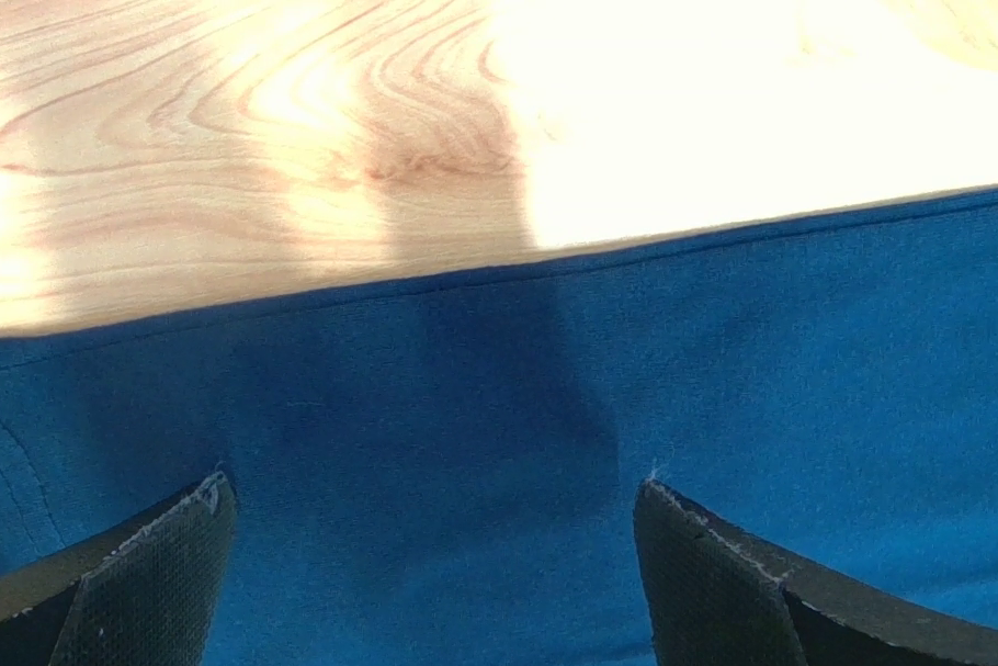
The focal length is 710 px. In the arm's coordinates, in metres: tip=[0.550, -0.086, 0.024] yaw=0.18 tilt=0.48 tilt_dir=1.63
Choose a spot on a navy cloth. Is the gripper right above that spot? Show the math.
Navy cloth: at (744, 379)
Going straight down, the gripper lands at: (428, 477)
Gap right in the picture ~ 0.067 m
Gap up in the picture ~ 0.022 m
Picture right, in the arm's axes = (cos(yaw), sin(yaw)) = (cos(0.18), sin(0.18)) = (0.984, 0.179)
Picture up, in the arm's axes = (-sin(yaw), cos(yaw)) = (-0.179, 0.984)
Move = gap right * picture right + gap up * picture up = 0.067 * (0.984, 0.179) + 0.022 * (-0.179, 0.984) = (0.062, 0.034) m
Goal = tip + move = (0.550, -0.086) + (0.062, 0.034) = (0.612, -0.052) m
Distance to move = sqrt(0.062**2 + 0.034**2) = 0.071 m
Lined up (within 0.02 m)? 0.071 >= 0.02, so no
